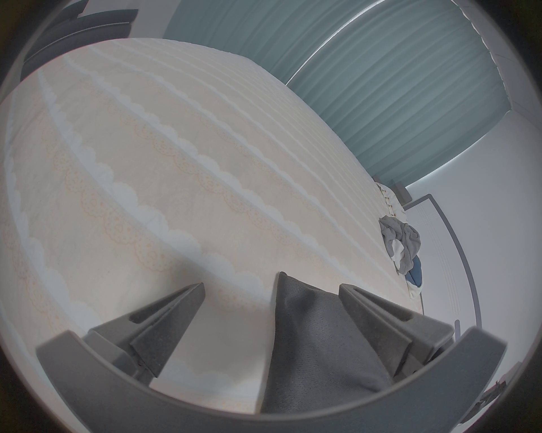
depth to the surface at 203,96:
179 mm
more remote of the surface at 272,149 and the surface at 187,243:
The surface at 272,149
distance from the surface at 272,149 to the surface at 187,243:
189 mm
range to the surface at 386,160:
1238 mm
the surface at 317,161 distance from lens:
325 mm
